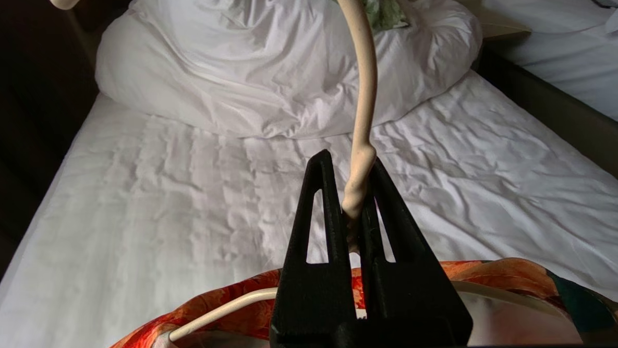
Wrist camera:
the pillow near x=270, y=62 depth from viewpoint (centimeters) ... 76.9
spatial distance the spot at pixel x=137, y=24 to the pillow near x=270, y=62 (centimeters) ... 45.8
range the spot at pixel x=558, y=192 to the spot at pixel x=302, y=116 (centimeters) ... 54.2
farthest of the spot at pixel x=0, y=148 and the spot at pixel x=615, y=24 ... spot at pixel x=0, y=148
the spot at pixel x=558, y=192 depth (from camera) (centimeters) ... 61.4
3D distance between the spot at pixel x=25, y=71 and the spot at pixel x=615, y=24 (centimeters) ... 234.0
